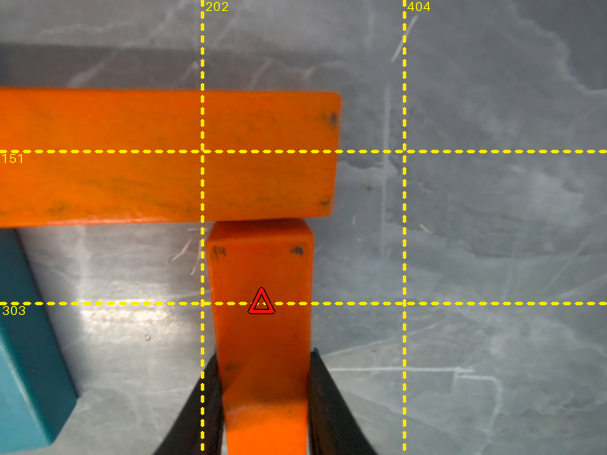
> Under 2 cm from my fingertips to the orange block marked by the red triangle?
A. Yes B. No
B
